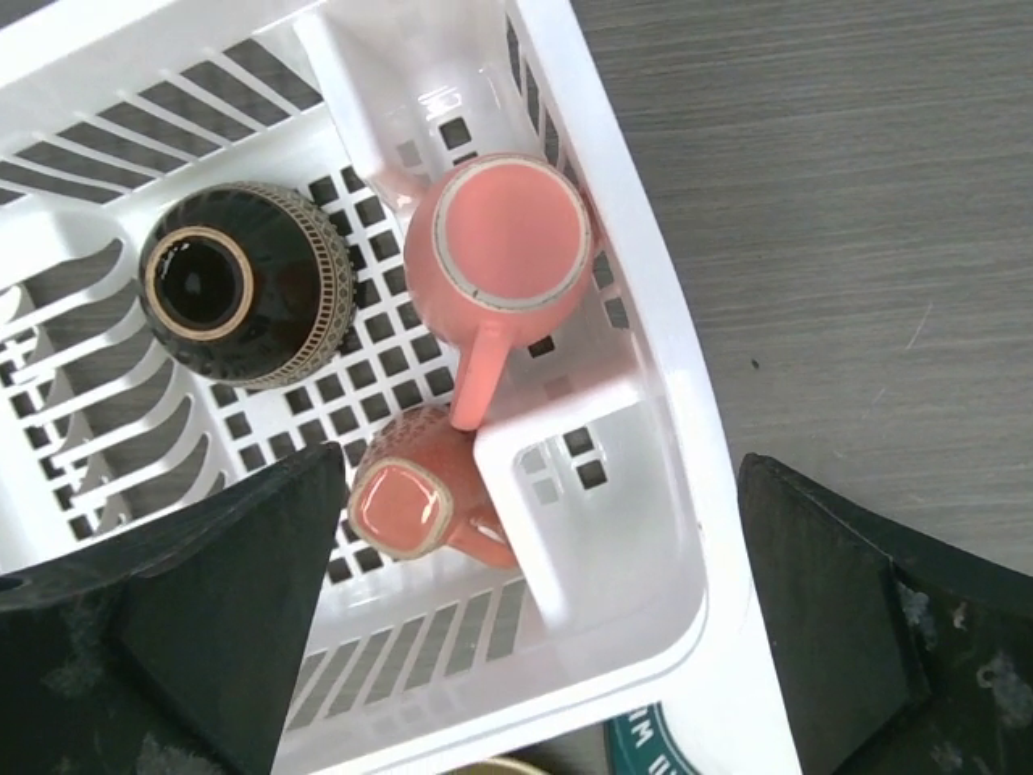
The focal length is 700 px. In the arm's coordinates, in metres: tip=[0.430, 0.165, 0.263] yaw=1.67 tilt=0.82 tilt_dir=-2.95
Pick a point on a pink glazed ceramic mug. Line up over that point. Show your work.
Pink glazed ceramic mug: pixel (501, 230)
Where the gripper would land: (573, 407)
Gap right in the image ~ -0.025 m
Gap up in the image ~ 0.067 m
Image right, in the arm's axes = (cos(yaw), sin(yaw)) = (cos(1.67), sin(1.67)) = (-0.099, 0.995)
Image up, in the arm's axes = (-sin(yaw), cos(yaw)) = (-0.995, -0.099)
Move = gap right * image right + gap up * image up = -0.025 * (-0.099, 0.995) + 0.067 * (-0.995, -0.099) = (-0.064, -0.032) m
Goal = tip + move = (0.430, 0.165) + (-0.064, -0.032) = (0.366, 0.133) m
Distance to move = sqrt((-0.064)**2 + (-0.032)**2) = 0.072 m
Already lined up (within 0.02 m)? 0.072 >= 0.02, so no
